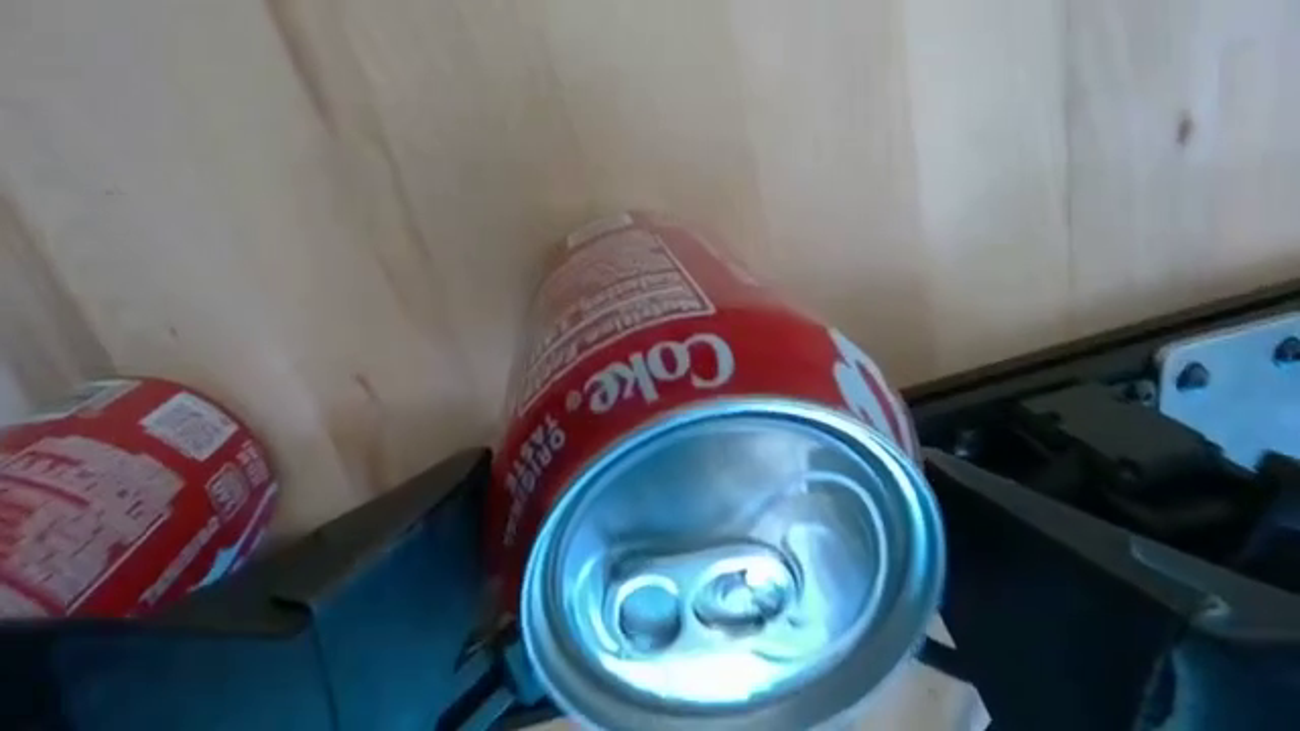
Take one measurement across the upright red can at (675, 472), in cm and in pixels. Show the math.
Real size: about 5.6 cm
Edge pixels: (492, 472), (921, 472)
Size in pixels = 921 - 492 = 429 px
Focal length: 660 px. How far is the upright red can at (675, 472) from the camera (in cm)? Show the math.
Depth = focal length * real size / size in pixels = 660 * 5.6 / 429 = 8.6 cm
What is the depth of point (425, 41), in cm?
16.0
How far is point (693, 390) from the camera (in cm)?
7.8
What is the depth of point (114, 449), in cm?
14.8
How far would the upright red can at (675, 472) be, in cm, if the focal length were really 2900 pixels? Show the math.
Depth = focal length * real size / size in pixels = 2900 * 5.6 / 429 = 37.9 cm
